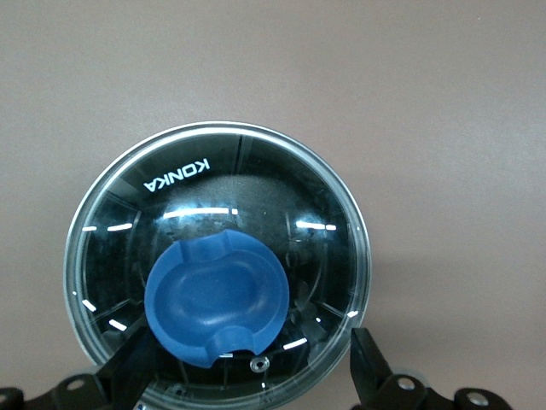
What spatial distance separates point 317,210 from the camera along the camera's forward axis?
0.20 meters

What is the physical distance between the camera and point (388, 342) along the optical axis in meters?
0.29

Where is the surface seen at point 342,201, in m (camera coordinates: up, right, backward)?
(0.005, 0.040, -0.197)

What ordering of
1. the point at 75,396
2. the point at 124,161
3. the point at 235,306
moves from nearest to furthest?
the point at 75,396, the point at 235,306, the point at 124,161

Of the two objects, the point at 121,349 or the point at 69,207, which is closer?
the point at 121,349

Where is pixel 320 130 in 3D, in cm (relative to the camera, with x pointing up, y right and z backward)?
(6.6, 3.8, -27.9)

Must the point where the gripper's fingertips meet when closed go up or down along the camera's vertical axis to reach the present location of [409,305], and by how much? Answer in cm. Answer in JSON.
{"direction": "down", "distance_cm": 2.3}

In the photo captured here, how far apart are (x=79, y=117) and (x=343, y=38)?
226 mm

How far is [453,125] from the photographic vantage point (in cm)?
28.9

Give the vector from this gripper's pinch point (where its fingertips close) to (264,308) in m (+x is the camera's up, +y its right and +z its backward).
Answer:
(0.016, 0.005, 0.012)

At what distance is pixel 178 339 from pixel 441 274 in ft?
0.79

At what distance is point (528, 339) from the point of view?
302 mm

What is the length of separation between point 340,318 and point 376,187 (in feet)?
0.42

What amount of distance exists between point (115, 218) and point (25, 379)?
0.617 feet

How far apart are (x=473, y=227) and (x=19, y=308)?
0.39 meters

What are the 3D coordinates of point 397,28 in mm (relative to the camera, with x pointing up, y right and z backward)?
(155, 104, -282)

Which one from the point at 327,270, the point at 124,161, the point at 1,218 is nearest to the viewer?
the point at 124,161

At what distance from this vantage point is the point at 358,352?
132mm

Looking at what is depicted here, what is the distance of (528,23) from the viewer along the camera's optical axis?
0.29m

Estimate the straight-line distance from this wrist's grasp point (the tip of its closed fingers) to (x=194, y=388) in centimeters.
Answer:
5.8

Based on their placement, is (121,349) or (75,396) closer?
(75,396)

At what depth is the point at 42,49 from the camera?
10.15 inches

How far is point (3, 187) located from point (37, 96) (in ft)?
0.25

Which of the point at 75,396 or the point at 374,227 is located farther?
the point at 374,227

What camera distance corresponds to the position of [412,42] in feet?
0.93

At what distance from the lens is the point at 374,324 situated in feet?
0.95

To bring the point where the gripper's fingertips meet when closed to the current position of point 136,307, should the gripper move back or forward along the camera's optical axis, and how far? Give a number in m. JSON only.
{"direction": "forward", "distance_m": 0.030}
